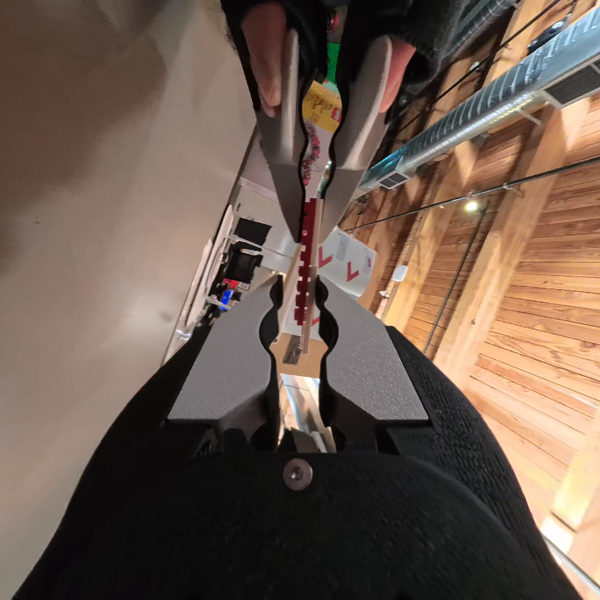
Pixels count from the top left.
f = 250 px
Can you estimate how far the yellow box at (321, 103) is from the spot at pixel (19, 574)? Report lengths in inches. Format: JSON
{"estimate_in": 24.8}
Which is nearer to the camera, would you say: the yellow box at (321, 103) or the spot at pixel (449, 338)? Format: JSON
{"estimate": "yellow box at (321, 103)"}
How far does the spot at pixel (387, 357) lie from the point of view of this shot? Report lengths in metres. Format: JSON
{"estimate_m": 0.082}
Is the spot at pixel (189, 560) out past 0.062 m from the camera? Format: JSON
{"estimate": false}
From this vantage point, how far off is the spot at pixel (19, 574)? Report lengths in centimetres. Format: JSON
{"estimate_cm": 14.3}
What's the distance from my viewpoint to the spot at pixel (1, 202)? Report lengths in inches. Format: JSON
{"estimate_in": 2.4}
